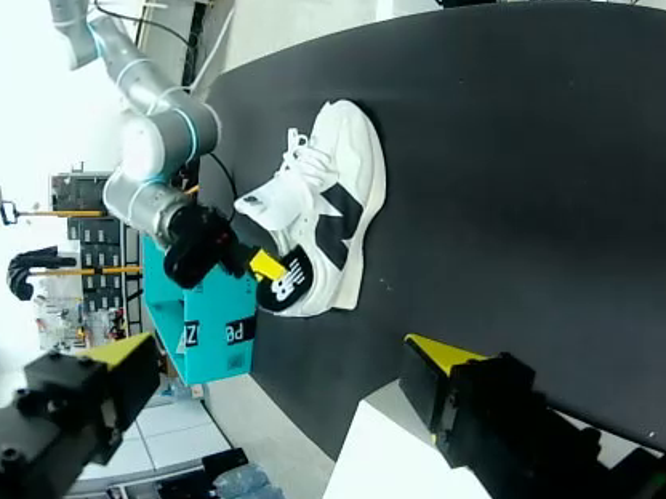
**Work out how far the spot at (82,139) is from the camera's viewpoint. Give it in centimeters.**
Approx. 234.9 cm

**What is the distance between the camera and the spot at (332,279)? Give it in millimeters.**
Approx. 426 mm

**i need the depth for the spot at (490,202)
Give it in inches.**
Approx. 12.7 in

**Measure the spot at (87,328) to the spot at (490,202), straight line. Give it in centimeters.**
Approx. 388.9 cm

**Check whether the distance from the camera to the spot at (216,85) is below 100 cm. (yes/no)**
Yes

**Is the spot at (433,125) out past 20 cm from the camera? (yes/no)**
Yes

